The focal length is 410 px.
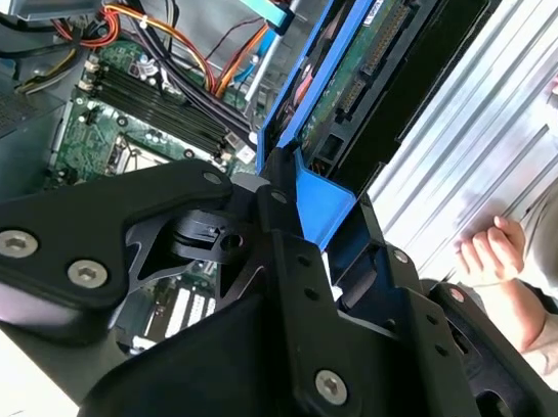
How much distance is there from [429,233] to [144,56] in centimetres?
38.3

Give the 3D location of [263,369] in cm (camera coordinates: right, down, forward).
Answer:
(-0.3, 2.8, 6.9)

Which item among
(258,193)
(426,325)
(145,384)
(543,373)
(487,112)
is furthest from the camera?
(543,373)

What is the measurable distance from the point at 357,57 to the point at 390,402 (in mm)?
97

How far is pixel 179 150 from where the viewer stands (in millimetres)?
439

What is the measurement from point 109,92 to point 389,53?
355 millimetres

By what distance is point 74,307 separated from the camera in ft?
0.202

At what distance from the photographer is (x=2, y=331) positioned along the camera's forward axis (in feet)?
0.202

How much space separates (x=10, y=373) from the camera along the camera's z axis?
63 mm

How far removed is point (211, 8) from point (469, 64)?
0.872 ft

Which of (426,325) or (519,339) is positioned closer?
(426,325)

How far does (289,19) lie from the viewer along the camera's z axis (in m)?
0.222

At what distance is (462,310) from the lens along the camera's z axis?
0.357 ft

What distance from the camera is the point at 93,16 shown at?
1.198 feet

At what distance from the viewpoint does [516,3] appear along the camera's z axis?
38.9 centimetres

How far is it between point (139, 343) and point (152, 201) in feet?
1.230

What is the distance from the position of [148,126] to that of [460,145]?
34.2cm

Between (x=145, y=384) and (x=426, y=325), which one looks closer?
(x=145, y=384)

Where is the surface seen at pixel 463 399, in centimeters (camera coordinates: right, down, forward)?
(3.4, 3.5, 7.2)

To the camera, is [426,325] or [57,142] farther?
[57,142]

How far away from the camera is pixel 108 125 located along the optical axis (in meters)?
0.426

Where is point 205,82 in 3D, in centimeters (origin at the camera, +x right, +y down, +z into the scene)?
(-6.3, -10.9, 35.2)

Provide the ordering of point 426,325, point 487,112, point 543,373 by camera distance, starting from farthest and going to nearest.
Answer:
1. point 543,373
2. point 487,112
3. point 426,325
